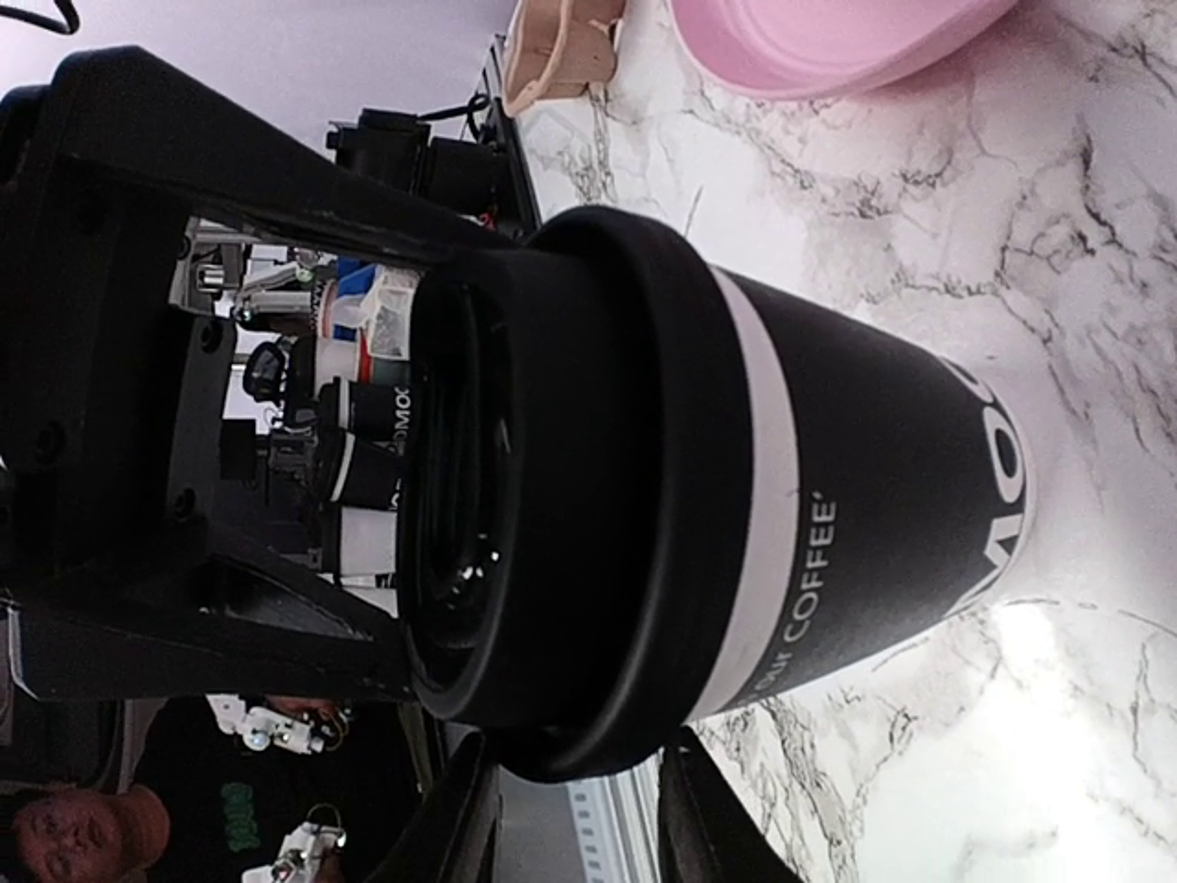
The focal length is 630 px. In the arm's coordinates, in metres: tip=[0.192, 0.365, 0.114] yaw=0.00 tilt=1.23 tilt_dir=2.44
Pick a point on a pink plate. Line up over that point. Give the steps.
Pink plate: pixel (765, 46)
Going straight down, the gripper lands at: (943, 668)
Offset right in the picture ≈ -0.024 m
Offset up in the picture ≈ 0.210 m
Picture right, in the arm's axes = (cos(yaw), sin(yaw)) = (cos(0.00), sin(0.00)) = (1.000, 0.000)
Picture up, in the arm's axes = (-sin(yaw), cos(yaw)) = (0.000, 1.000)
Move = offset right * picture right + offset up * picture up = -0.024 * (1.000, 0.000) + 0.210 * (0.000, 1.000) = (-0.024, 0.210) m
Goal = tip + move = (0.192, 0.365) + (-0.024, 0.210) = (0.168, 0.575) m
Distance to move = sqrt((-0.024)^2 + 0.210^2) = 0.211 m
Lined up before the move (within 0.02 m)? 0.211 >= 0.02, so no
